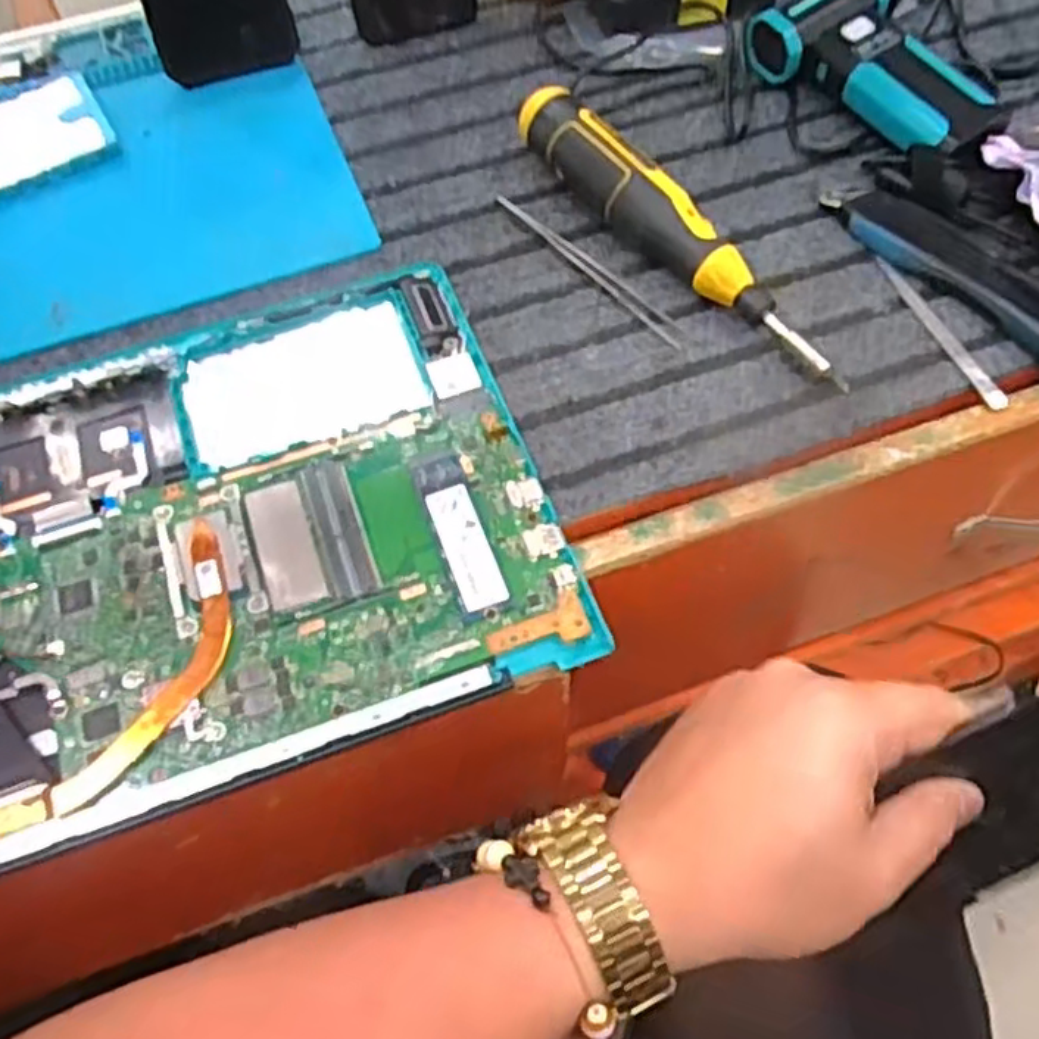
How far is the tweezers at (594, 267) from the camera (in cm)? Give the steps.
Opposite edges: (495, 196), (681, 343)
True size parallel to the image plane ~ 12.1 cm
Size in the image = sqrt((681 - 495)**2 + (343 - 196)**2) = 237 px
Focal length ~ 930 px
Distance = focal length * true size / size in the image = 930 * 12.1 / 237 = 47.5 cm
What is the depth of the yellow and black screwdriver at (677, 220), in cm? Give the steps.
Opposite edges: (522, 102), (843, 384)
True size parallel to the image plane ~ 21.2 cm
Size in the image = sqrt((843 - 522)**2 + (384 - 102)**2) = 427 px
Distance = focal length * true size / size in the image = 930 * 21.2 / 427 = 46.2 cm
